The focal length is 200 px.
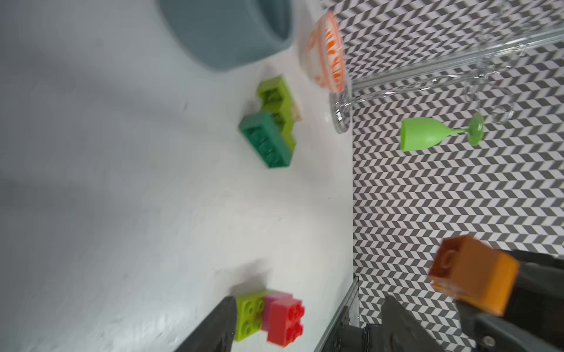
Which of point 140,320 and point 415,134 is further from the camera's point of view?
point 415,134

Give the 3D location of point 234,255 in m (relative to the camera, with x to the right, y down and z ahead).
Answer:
(-0.069, 0.067, 0.210)

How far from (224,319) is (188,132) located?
0.142m

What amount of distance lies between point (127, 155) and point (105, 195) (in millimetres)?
26

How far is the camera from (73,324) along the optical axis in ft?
0.340

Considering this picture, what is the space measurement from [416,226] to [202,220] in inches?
28.76

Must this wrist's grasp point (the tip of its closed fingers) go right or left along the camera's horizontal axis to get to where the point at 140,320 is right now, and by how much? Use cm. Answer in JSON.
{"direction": "left", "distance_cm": 10.7}

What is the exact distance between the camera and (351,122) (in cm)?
80.8

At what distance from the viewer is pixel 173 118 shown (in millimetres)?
152

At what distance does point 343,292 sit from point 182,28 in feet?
2.276

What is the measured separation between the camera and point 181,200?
0.517 ft

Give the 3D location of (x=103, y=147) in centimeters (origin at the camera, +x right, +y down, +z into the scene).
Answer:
(-11.6, -2.3, 11.5)

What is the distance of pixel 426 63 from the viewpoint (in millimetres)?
671

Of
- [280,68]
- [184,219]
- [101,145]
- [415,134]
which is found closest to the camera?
[101,145]

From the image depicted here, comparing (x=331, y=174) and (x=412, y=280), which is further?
(x=412, y=280)

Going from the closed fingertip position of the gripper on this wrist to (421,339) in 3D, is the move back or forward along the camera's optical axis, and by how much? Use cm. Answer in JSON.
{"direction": "back", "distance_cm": 3.1}

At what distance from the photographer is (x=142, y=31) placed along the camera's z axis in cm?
13.4

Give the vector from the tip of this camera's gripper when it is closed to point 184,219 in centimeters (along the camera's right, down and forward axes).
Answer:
(-9.4, -2.7, 6.5)

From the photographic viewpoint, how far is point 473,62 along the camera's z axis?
0.624m

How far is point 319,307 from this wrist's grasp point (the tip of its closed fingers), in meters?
0.404

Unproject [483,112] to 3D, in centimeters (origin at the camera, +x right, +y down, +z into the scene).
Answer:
(58.3, -23.2, 62.2)

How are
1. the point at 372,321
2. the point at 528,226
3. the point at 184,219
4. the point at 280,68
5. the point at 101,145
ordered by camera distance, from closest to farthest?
the point at 101,145 → the point at 184,219 → the point at 280,68 → the point at 528,226 → the point at 372,321

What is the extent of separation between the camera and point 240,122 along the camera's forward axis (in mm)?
221

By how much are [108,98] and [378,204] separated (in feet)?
2.527

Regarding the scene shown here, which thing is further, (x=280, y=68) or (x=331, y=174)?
(x=331, y=174)

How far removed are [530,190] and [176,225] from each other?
876 mm

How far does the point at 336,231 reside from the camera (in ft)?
1.925
